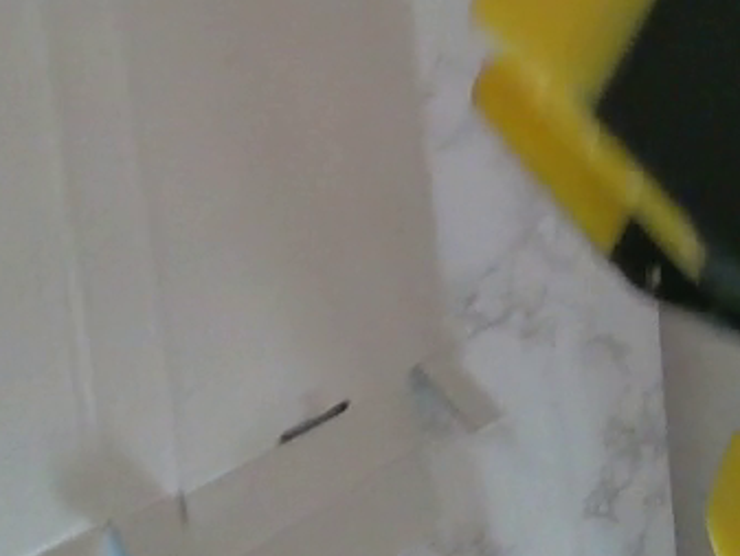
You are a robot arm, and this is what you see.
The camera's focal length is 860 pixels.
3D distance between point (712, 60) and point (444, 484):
28 centimetres
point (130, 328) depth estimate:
23 centimetres
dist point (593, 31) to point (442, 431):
27 centimetres
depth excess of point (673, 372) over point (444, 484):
33 centimetres
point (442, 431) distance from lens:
38 centimetres
